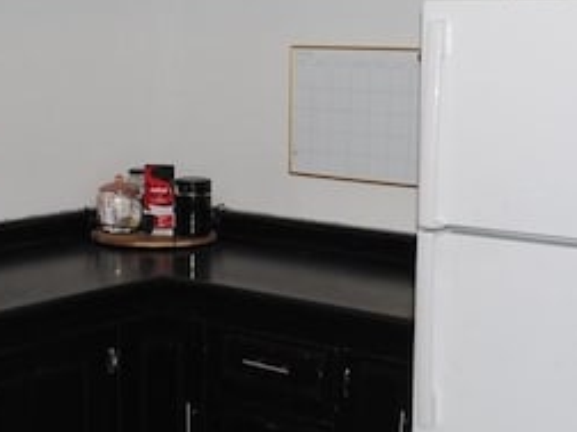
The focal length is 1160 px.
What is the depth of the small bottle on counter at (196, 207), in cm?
359.8
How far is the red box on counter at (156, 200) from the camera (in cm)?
360.2
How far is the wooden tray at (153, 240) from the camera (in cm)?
355.3
